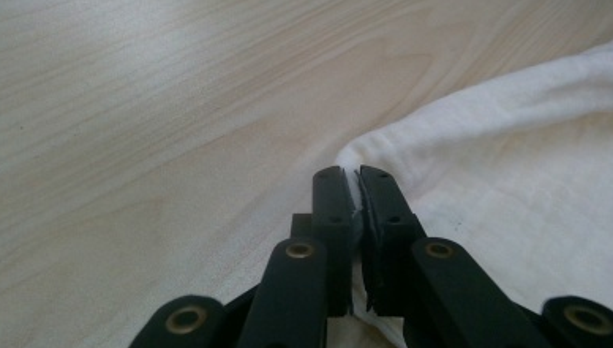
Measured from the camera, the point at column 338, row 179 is 9.2 centimeters away.
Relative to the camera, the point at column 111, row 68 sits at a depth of 13.9 centimeters.
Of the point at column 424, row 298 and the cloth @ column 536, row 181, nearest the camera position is the point at column 424, row 298.
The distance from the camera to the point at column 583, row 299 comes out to 5.6 centimeters.
